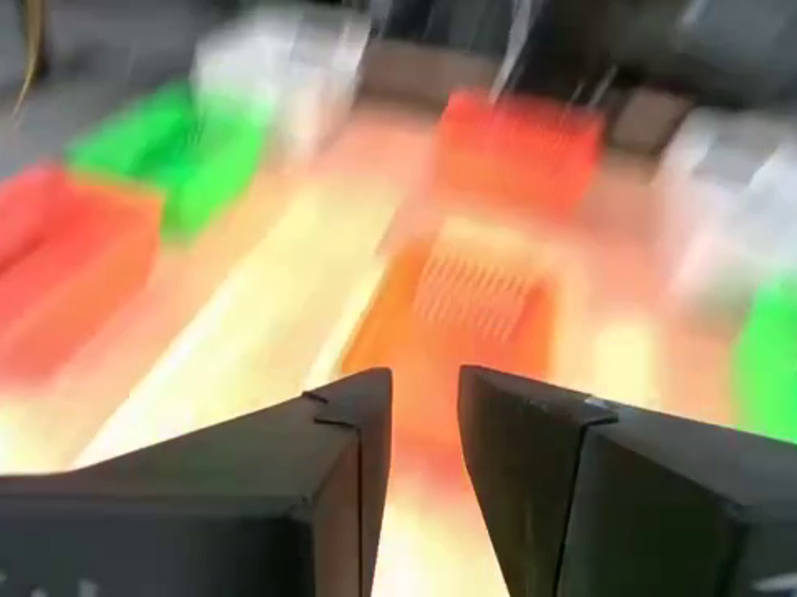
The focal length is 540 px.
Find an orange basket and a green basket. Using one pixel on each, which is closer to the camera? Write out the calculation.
Orange basket: pixel (518, 143), depth ≈ 59.9 cm
Green basket: pixel (181, 143), depth ≈ 53.3 cm
Comparison: 53.3 < 59.9
Closer to the camera: green basket
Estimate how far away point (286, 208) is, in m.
0.528
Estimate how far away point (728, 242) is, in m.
0.421
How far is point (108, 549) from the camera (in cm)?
3.7
